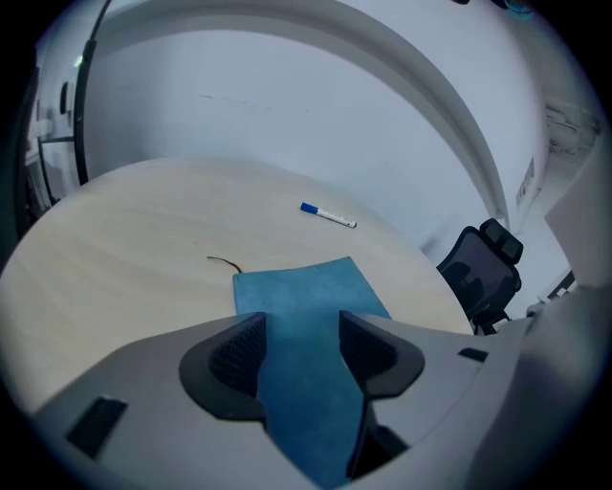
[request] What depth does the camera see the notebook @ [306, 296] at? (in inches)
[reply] 5.7 in.
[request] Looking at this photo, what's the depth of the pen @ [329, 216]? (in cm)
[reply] Close to 33.8 cm.
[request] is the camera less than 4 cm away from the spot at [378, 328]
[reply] nope
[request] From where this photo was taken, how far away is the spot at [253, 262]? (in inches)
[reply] 6.5 in, roughly.
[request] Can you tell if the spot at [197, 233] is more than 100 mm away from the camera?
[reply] yep
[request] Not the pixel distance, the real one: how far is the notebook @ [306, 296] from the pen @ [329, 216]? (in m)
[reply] Close to 0.232 m.
